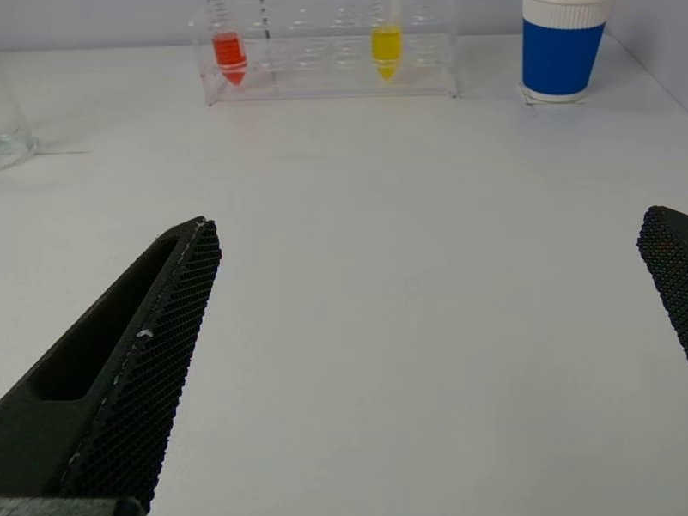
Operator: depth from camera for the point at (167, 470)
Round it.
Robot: 24 centimeters
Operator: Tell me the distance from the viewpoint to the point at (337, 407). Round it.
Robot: 26 centimeters
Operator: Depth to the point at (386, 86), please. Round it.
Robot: 53 centimeters
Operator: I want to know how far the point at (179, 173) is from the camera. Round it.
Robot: 44 centimeters
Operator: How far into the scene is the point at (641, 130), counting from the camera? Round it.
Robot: 44 centimeters
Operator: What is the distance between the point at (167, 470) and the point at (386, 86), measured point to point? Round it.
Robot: 40 centimeters
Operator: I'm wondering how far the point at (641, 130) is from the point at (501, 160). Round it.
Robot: 13 centimeters
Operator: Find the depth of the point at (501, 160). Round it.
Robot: 42 centimeters
